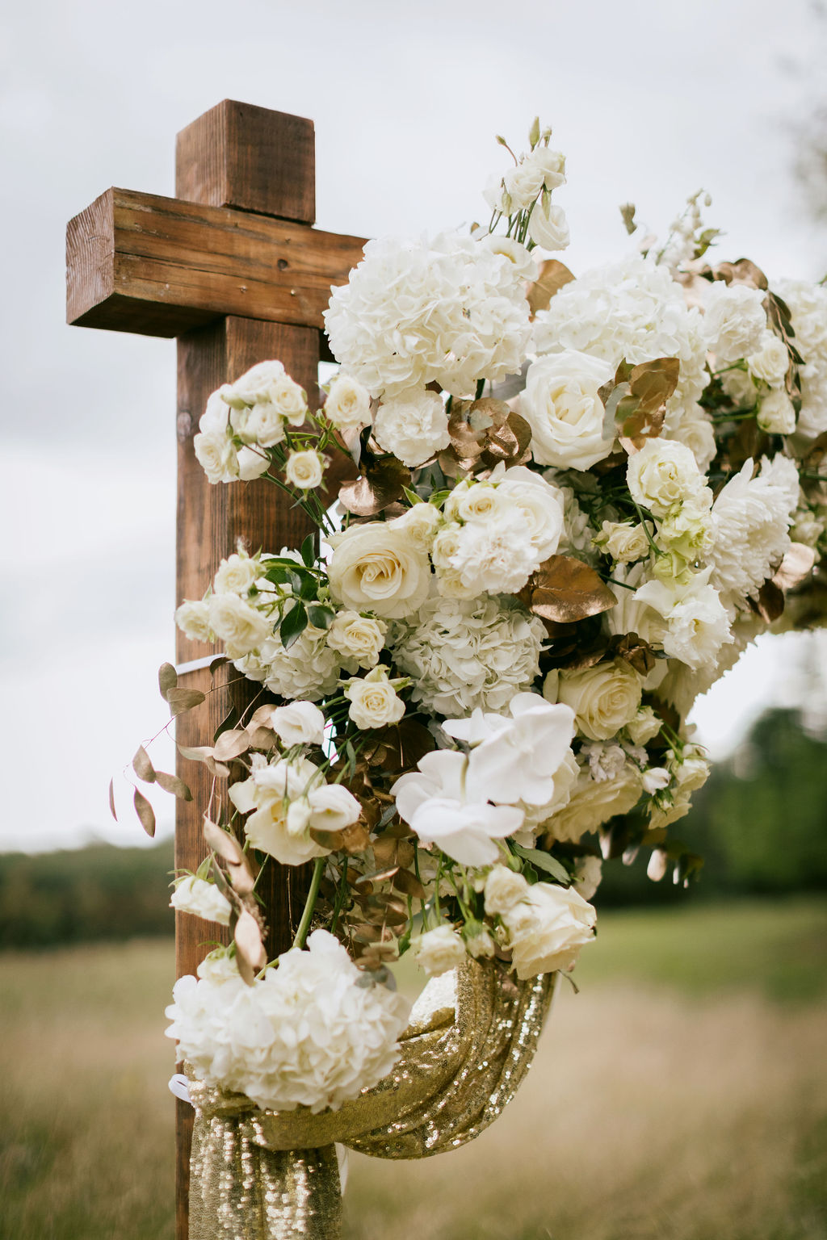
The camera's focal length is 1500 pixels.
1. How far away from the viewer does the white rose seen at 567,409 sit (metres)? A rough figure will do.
around 0.96 m
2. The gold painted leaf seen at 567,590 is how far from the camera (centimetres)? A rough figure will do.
around 93 cm
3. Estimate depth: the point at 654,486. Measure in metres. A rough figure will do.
around 0.94 m
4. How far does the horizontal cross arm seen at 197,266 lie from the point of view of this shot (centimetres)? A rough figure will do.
around 105 cm
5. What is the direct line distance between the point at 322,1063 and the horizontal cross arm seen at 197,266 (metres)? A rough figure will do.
around 0.55 m
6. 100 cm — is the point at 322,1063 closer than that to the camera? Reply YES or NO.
YES
